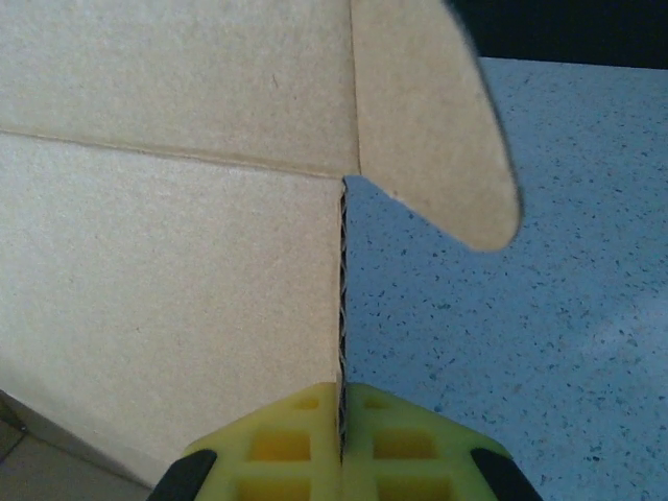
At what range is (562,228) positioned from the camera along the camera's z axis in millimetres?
272

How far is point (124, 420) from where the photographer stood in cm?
16.4

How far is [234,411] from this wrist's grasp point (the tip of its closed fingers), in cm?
4.8

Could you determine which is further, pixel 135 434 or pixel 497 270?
pixel 497 270

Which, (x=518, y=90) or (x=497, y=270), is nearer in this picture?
(x=497, y=270)

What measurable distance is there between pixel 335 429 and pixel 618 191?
30.2 cm

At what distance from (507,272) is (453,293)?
3.8 cm

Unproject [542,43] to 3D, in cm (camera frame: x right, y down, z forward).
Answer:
(19.3, -19.8, 37.8)

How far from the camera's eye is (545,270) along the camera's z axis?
0.254 meters

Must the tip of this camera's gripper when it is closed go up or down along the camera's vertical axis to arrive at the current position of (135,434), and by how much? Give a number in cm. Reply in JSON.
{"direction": "down", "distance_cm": 4.1}

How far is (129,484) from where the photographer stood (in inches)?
8.12

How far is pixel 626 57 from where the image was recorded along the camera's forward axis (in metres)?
0.365

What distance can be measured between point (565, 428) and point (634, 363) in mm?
55

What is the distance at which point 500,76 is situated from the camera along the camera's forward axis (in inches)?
14.89

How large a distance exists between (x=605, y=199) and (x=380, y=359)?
196 mm

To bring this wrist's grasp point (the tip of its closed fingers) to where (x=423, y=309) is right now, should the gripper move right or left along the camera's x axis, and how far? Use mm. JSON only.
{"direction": "right", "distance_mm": 52}

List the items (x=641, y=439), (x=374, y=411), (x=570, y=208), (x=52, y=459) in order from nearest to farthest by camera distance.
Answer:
1. (x=374, y=411)
2. (x=641, y=439)
3. (x=52, y=459)
4. (x=570, y=208)

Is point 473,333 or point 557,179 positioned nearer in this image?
point 473,333

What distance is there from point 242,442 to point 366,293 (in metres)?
0.195

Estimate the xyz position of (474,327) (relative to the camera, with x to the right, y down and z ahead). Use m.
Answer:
(0.081, 0.042, 0.237)

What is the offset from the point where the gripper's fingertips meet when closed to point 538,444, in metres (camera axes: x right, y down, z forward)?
(0.098, 0.058, 0.105)

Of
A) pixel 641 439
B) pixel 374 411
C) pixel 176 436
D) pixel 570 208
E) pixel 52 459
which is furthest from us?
pixel 570 208

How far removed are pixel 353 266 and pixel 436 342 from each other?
0.240 feet

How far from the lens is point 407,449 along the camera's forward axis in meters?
0.072

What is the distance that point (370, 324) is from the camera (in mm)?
246

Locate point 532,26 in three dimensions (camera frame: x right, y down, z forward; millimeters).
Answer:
(180, -208, 369)

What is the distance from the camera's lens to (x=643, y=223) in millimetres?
267
